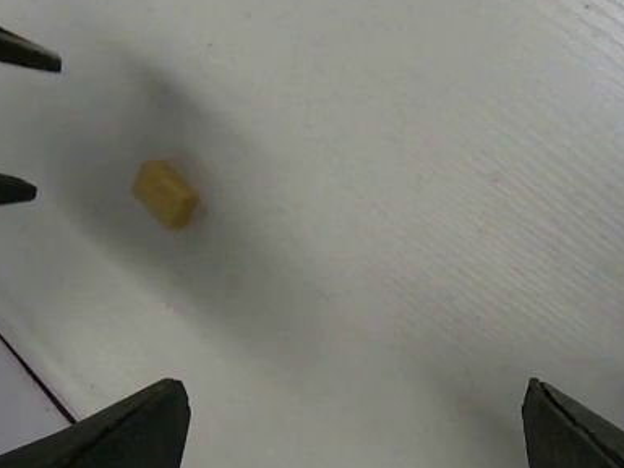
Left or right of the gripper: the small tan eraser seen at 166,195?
Left

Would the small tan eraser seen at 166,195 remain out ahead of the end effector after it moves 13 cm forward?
Yes

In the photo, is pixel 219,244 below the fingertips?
No

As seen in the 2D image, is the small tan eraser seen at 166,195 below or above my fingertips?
Above

